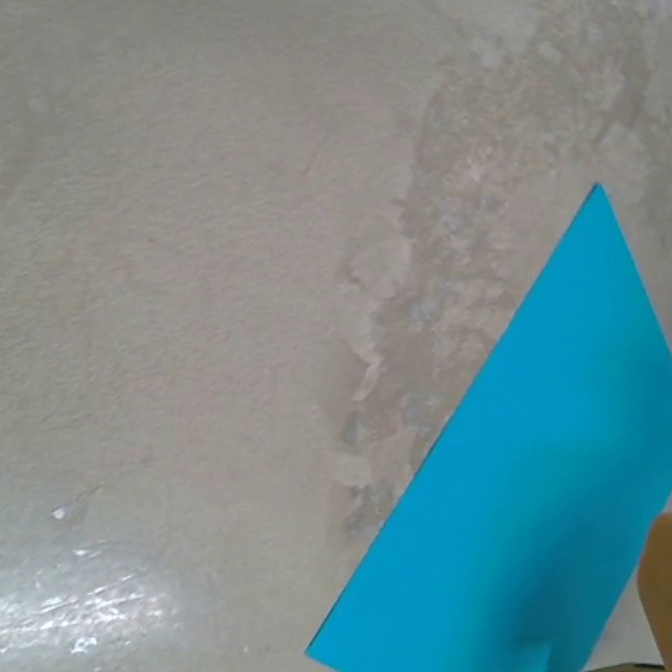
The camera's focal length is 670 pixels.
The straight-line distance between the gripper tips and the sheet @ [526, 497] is twenty centimetres.
